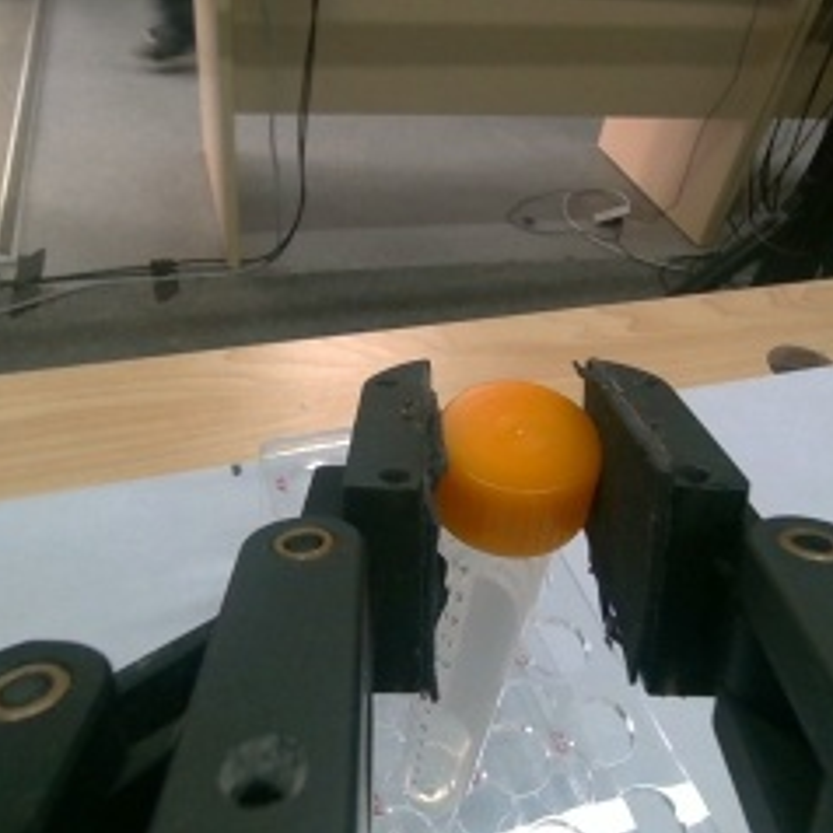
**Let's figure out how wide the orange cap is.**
The breadth of the orange cap is about 1.9 cm.

